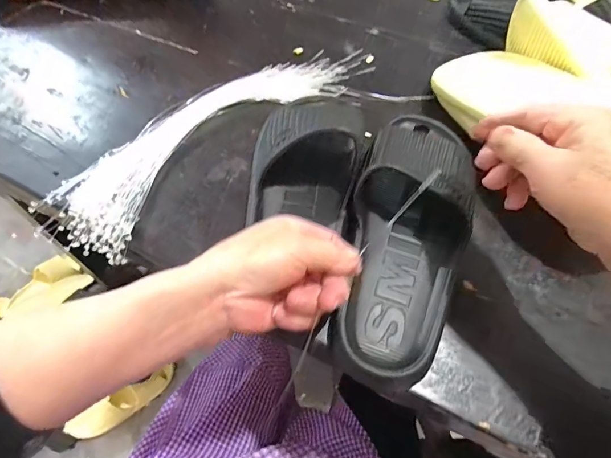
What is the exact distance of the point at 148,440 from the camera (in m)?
0.536

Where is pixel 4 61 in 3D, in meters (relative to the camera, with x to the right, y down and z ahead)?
(-0.404, -0.224, 0.504)

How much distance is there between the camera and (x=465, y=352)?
0.321 metres

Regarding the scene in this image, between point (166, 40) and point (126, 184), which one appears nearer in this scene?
point (126, 184)

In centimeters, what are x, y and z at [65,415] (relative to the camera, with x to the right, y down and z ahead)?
(-15.0, 11.7, 23.6)

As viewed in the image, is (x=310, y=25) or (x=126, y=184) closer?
(x=126, y=184)

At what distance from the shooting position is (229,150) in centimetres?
42.4

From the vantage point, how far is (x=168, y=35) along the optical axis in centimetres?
53.9

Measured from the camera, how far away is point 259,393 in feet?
2.048

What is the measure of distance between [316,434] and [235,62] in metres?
0.554

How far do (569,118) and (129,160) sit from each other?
382mm

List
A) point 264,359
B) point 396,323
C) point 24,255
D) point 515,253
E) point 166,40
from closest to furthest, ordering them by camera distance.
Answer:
1. point 396,323
2. point 515,253
3. point 166,40
4. point 264,359
5. point 24,255

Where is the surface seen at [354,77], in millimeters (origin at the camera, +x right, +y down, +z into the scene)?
(62, -196, 498)

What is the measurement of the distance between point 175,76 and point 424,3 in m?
0.397

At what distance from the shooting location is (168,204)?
1.270 feet

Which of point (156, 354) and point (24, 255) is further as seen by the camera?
point (24, 255)

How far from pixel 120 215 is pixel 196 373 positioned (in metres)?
0.367

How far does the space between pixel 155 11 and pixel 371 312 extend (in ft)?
1.804

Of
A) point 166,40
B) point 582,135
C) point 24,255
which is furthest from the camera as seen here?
point 24,255

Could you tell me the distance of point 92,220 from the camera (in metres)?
0.363

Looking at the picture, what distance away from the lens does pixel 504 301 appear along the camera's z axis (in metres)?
0.357

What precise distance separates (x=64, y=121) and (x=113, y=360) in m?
0.339

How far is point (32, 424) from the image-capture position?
228mm
